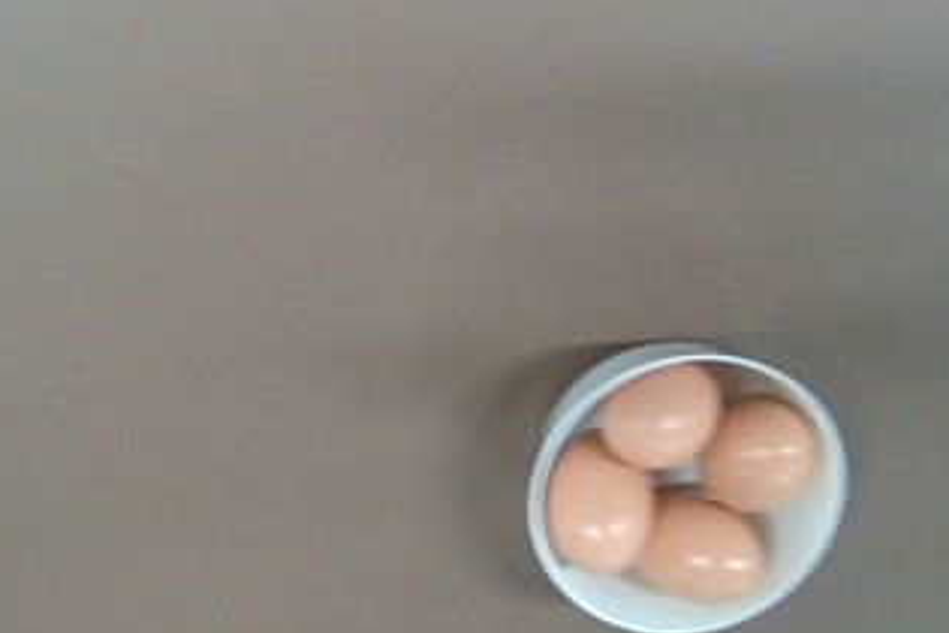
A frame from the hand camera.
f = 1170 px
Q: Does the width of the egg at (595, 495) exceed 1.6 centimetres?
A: yes
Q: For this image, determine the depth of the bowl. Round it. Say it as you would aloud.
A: forty-six centimetres
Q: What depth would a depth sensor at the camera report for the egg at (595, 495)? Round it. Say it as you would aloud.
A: forty-four centimetres
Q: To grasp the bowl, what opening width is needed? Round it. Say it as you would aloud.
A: twelve centimetres
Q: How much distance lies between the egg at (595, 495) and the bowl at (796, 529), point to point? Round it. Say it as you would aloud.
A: nine centimetres
